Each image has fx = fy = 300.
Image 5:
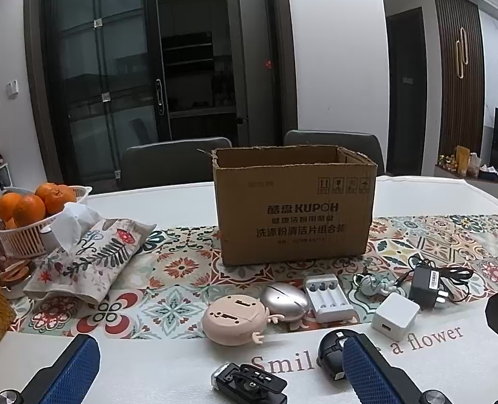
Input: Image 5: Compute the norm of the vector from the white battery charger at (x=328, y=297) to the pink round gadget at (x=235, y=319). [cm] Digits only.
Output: 13.2
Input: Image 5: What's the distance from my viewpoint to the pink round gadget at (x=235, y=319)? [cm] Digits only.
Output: 28.1
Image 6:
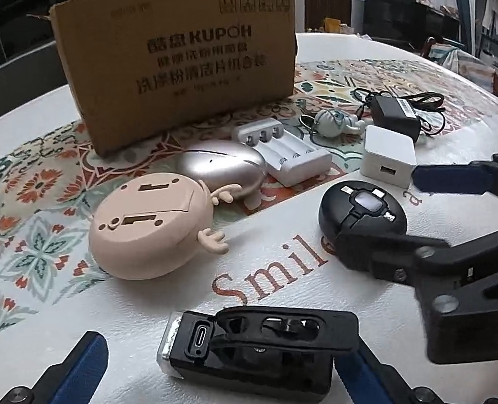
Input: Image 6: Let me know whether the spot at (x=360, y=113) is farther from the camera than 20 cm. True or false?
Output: True
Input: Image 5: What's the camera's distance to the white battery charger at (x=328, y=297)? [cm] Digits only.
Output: 34.6
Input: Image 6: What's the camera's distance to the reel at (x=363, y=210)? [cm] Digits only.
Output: 15.2
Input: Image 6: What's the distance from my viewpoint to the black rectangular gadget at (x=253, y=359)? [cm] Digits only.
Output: 9.4
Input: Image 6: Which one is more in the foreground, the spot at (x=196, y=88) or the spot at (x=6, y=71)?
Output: spot at (x=196, y=88)
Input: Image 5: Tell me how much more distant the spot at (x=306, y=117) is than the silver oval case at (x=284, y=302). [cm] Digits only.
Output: 127.7
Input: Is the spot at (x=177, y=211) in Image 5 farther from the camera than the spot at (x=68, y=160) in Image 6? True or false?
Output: True
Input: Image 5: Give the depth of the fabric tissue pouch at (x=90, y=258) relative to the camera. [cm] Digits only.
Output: 35.9
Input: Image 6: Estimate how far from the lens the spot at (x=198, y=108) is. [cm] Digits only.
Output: 26.9
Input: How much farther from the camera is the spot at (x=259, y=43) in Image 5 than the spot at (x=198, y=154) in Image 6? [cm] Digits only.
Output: 142.4
